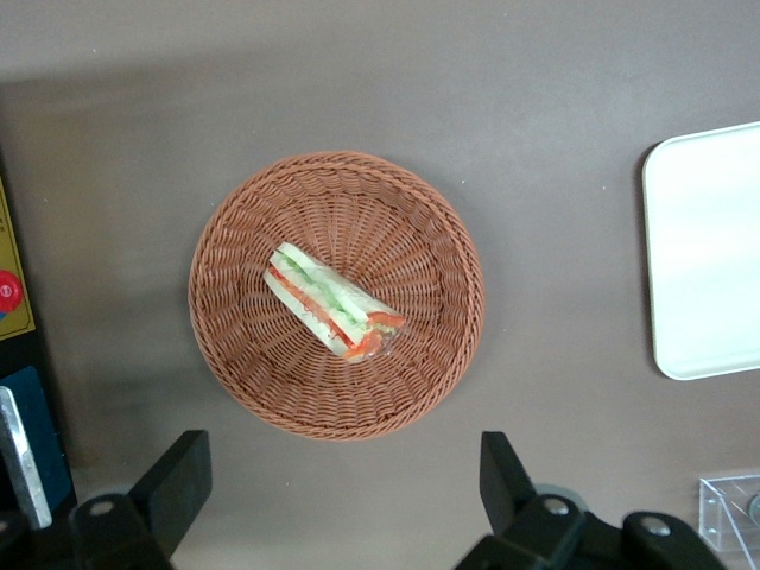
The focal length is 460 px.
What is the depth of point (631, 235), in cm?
49.5
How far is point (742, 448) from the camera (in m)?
0.546
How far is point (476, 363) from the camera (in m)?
0.528
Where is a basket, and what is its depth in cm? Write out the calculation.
Location: (238, 369)
Edge pixels: (189, 296), (483, 296)
Span in pixels = 483 − 189 = 294 px
Actual span ≈ 29.5 cm
Depth = focal length × actual span / span in pixels = 460 × 29.5 / 294 = 46.2 cm
